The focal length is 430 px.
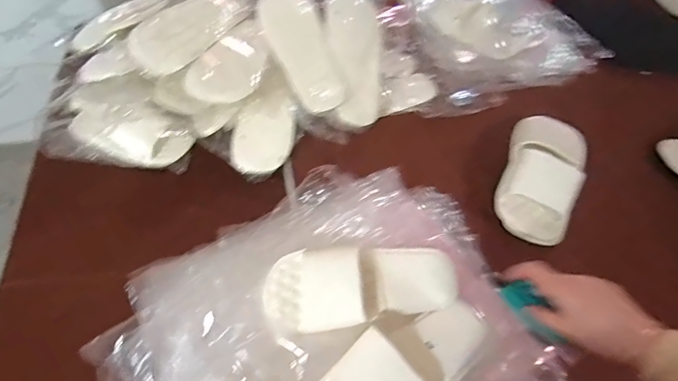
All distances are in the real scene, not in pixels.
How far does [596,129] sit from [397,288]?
50.3 cm

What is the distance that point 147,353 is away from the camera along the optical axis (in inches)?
18.74

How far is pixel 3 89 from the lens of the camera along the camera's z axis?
5.217 ft

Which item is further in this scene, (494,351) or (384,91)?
(384,91)

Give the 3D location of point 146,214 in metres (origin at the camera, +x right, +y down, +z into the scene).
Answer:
(-0.320, 0.039, 0.680)

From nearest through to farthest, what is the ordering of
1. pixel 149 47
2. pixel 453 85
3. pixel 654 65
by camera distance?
1. pixel 149 47
2. pixel 453 85
3. pixel 654 65

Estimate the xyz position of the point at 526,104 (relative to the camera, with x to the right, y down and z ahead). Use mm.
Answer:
(358, -167, 875)

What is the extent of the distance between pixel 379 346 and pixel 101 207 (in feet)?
1.61

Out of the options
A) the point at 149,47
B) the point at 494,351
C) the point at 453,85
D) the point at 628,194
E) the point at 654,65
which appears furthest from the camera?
the point at 654,65

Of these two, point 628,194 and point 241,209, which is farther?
point 628,194

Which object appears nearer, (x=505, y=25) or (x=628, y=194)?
(x=628, y=194)

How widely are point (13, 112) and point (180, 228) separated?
151.7cm

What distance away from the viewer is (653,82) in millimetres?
930

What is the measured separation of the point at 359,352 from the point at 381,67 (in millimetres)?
543

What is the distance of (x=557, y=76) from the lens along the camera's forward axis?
2.905 feet

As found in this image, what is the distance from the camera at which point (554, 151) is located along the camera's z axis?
0.72 m

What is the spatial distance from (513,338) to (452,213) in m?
0.21

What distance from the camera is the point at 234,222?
687mm

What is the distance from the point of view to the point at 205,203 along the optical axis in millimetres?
692

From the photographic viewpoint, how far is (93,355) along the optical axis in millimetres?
465

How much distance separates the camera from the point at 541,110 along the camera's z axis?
0.87 metres

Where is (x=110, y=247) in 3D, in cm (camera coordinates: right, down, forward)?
(-36.5, 9.1, 64.8)

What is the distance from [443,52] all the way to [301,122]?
0.33 metres
